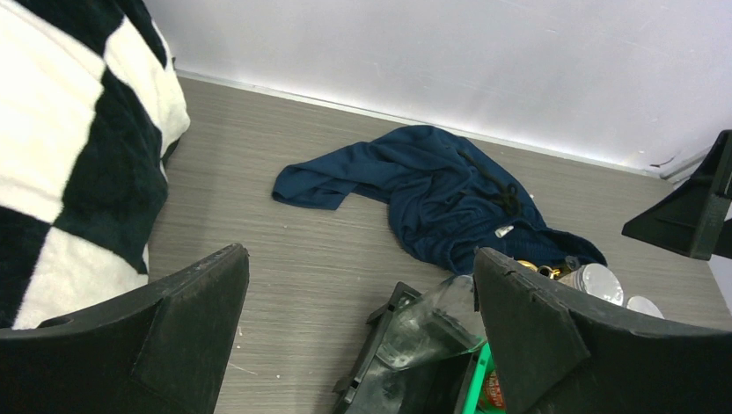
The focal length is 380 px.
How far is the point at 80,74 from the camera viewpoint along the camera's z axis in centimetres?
28.2

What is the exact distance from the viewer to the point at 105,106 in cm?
30.0

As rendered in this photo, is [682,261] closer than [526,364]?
No

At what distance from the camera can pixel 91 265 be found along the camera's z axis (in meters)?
0.275

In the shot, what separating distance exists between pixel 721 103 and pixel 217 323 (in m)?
0.897

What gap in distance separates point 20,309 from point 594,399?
0.293 metres

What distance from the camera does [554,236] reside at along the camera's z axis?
578 millimetres

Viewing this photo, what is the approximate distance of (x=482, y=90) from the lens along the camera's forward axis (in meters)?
0.640

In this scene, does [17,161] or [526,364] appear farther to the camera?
[17,161]

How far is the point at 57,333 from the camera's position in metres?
0.061

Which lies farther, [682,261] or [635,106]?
[682,261]

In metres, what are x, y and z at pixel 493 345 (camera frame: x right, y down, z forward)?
(0.042, 0.046, 0.124)

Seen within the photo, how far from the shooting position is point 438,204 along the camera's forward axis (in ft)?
1.827

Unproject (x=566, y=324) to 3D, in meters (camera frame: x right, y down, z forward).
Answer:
(0.042, 0.025, 0.078)

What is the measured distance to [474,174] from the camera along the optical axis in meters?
0.614

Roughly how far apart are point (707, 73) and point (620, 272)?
352 millimetres

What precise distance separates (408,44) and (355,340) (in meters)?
0.423

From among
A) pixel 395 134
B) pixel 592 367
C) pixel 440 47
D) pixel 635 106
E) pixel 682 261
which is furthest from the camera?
pixel 682 261

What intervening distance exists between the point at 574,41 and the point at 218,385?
2.098 feet

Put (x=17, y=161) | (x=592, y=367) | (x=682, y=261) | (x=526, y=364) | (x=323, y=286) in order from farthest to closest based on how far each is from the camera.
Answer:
(x=682, y=261) → (x=323, y=286) → (x=17, y=161) → (x=526, y=364) → (x=592, y=367)

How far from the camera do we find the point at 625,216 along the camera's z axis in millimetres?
733

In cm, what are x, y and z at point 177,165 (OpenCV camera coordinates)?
(-25.4, -5.6, 50.9)

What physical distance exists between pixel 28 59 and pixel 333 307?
1.222 ft
